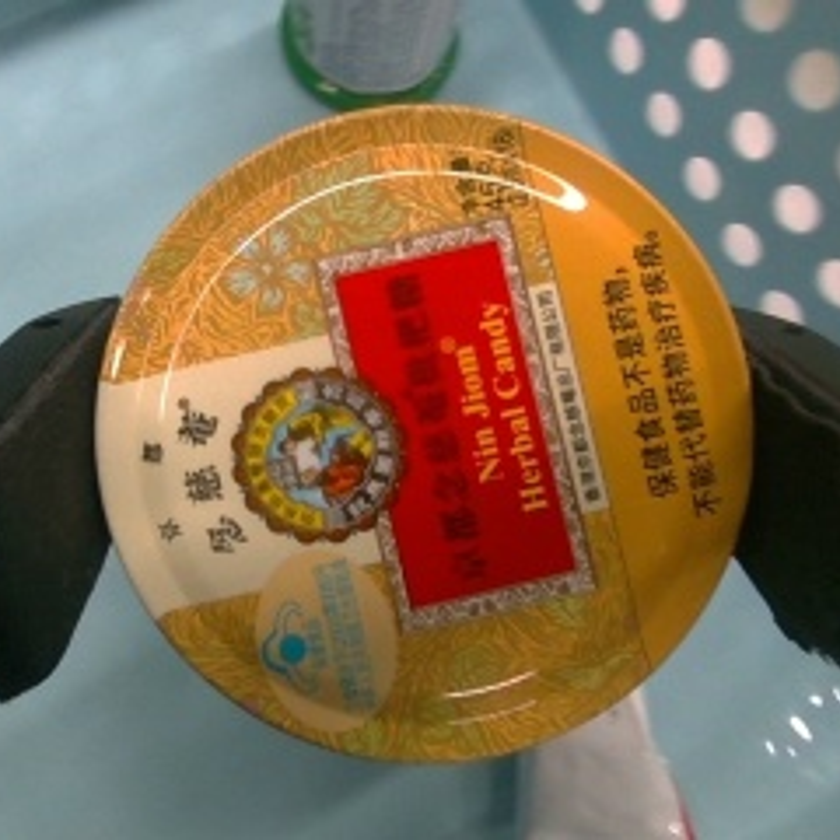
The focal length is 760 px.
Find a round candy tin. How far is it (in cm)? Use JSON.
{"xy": [421, 421], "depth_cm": 7.4}
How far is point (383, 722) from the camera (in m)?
0.07
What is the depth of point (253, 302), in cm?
7.4
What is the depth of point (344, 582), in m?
0.07
